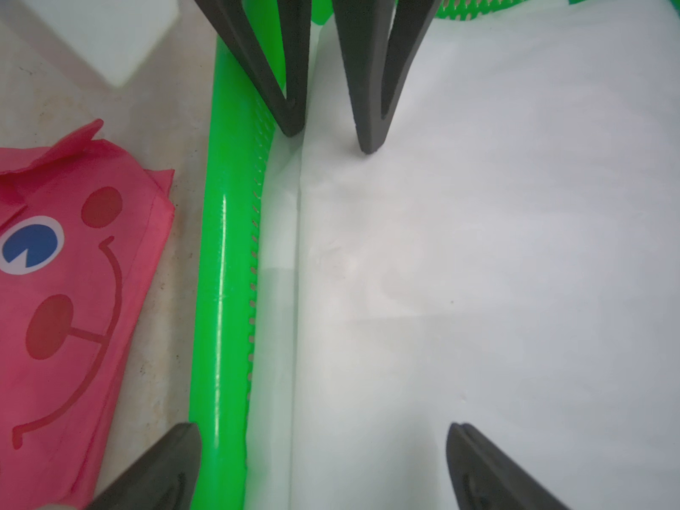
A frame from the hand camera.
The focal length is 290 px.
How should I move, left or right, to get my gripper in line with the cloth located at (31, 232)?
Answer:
left
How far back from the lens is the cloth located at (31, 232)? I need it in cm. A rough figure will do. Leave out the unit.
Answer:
21
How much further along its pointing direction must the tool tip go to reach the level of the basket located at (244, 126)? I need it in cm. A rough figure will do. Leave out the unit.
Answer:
9
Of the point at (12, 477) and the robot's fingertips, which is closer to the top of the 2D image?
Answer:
the robot's fingertips
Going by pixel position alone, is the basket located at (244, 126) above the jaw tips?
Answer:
yes
